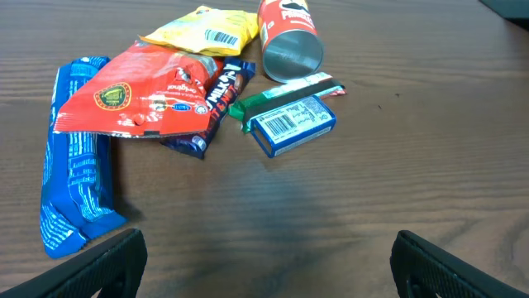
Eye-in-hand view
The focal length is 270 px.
**Which direction and how far sideways to align the fingertips with the can located at (291, 41)? Measure in inches. Answer in JSON. Use signs: + is right.**
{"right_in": 1.0}

**For the red snack bag located at (140, 100), give the up-or-down offset from the gripper's boresight in the wrist image. Measure in inches. Answer in JSON. Positive means up.**
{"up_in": 0.5}

**Determine if the blue packet located at (79, 216) is positioned left of the end effector. Answer in JSON.**
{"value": true}

